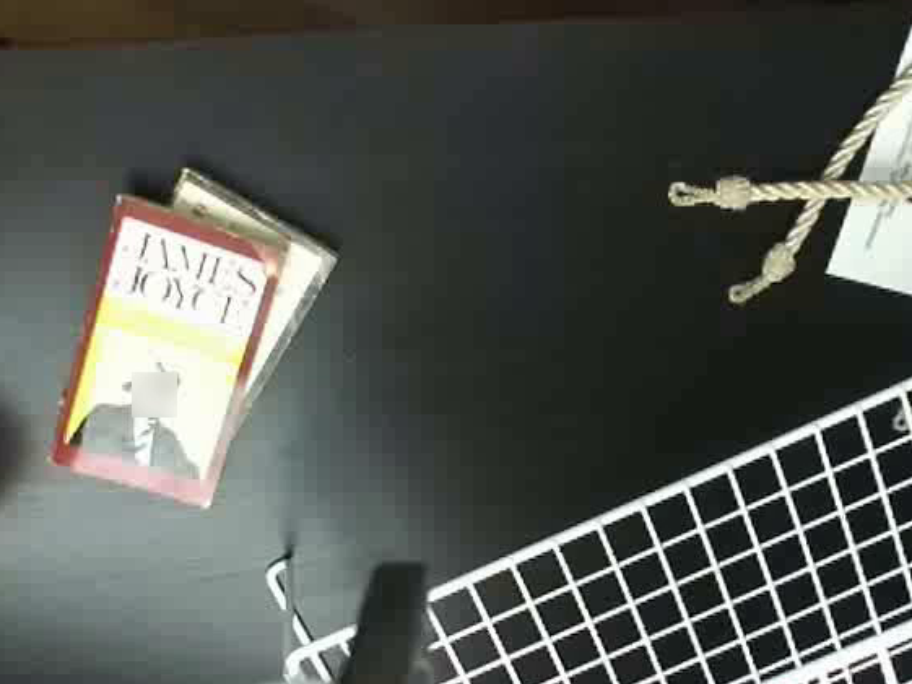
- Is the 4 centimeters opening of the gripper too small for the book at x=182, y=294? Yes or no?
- yes
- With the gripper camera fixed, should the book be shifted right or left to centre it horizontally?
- right
